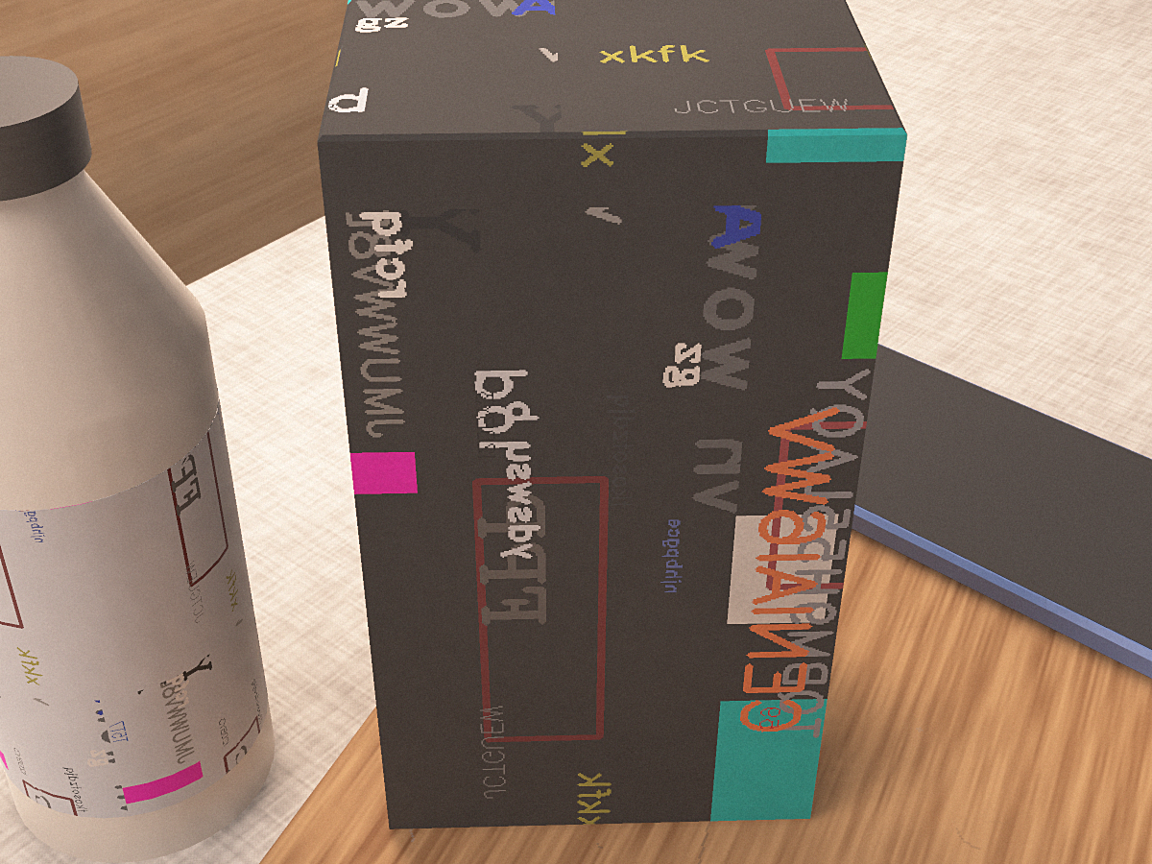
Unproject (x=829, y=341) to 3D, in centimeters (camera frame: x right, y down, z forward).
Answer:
(4.4, -1.6, 26.9)

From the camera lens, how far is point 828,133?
0.807ft

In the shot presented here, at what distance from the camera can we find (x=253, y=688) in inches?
13.47

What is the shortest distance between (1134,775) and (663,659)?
0.401 ft

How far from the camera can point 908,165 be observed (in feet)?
1.985

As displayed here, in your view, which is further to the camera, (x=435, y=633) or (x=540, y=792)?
(x=540, y=792)

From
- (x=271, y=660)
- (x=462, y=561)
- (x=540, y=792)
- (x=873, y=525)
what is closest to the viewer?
(x=462, y=561)

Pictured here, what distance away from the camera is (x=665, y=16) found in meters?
0.283

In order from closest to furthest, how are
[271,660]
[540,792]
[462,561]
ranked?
1. [462,561]
2. [540,792]
3. [271,660]

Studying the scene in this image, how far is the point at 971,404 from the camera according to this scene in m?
0.458

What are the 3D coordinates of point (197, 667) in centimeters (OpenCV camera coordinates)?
(-7.7, 4.8, 31.8)

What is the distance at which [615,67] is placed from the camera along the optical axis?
0.868ft

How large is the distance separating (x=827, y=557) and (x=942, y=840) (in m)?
0.084

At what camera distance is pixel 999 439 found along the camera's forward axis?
44.5cm

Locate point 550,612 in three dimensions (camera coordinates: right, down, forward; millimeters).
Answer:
(-5, 35, 305)

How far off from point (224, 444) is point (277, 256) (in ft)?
0.812

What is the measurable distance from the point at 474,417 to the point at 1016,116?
0.434 metres

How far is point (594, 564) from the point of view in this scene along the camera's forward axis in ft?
0.977

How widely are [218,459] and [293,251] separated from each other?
256mm

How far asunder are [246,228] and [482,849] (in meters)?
0.370

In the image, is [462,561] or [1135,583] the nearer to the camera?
[462,561]

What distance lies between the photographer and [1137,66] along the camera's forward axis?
2.235ft

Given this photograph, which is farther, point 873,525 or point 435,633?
point 873,525
